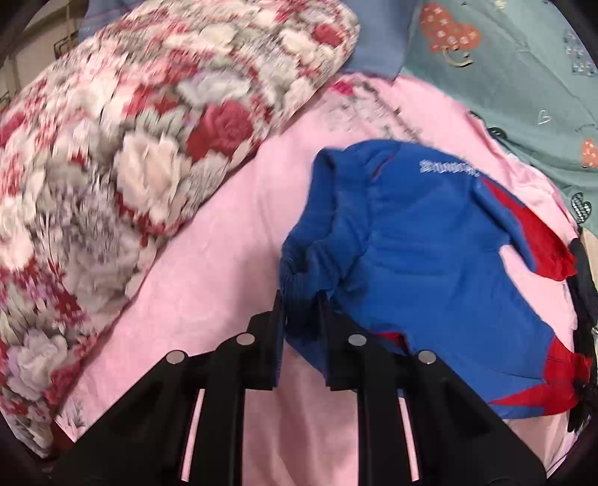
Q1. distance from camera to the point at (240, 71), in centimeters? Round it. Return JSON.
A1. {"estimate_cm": 18}

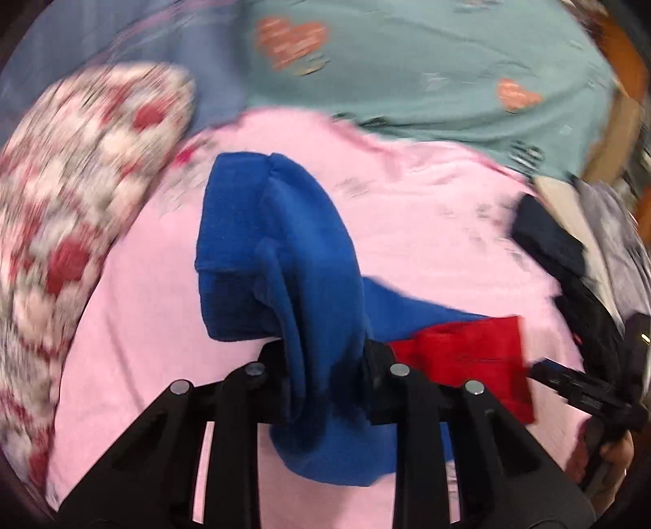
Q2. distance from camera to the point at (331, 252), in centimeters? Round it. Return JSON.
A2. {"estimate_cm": 9}

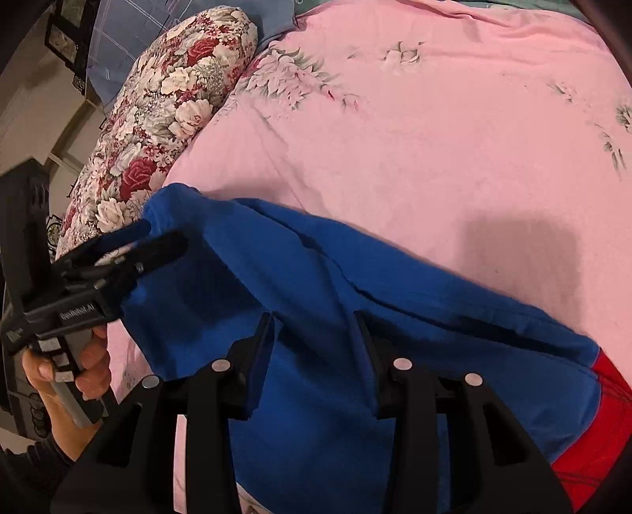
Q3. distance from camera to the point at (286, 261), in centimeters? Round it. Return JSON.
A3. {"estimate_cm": 14}

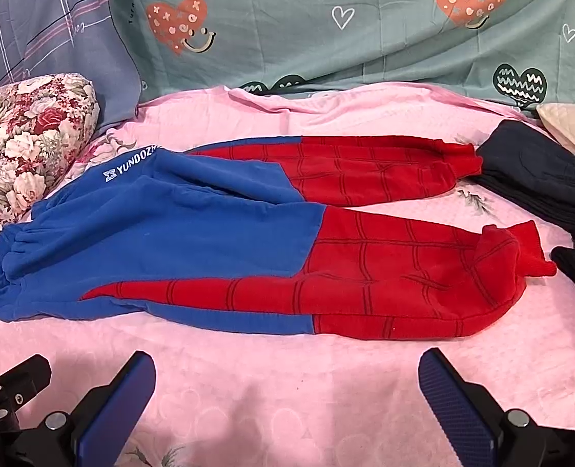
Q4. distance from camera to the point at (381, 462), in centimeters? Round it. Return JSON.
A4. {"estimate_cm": 13}

